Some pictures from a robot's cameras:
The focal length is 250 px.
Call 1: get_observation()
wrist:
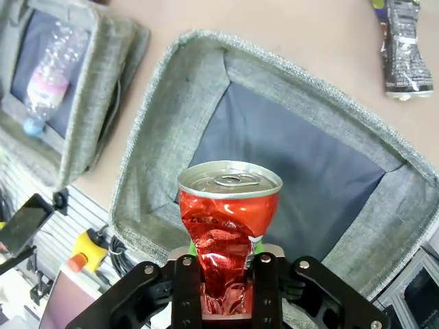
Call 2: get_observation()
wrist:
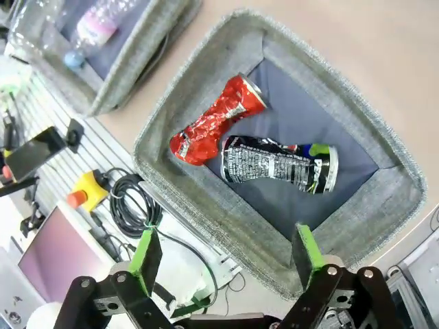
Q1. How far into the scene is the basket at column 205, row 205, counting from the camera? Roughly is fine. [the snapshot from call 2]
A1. Approx. 13 in.

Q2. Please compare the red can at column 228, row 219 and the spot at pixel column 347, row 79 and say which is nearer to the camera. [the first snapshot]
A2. The red can at column 228, row 219.

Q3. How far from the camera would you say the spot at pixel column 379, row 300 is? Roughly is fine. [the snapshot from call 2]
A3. Approx. 3 in.

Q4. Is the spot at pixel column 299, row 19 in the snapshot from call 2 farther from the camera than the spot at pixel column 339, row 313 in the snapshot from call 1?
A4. Yes.

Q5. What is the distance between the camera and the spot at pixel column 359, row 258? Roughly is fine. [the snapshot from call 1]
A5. Approx. 10 in.

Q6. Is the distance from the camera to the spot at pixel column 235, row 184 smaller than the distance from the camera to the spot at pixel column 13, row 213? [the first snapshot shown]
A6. Yes.

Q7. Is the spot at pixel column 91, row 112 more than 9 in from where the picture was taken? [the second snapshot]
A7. Yes.

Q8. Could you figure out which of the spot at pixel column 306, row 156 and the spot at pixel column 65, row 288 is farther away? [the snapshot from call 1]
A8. The spot at pixel column 65, row 288.

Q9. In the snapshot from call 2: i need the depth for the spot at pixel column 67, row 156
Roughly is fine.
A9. Approx. 24 in.

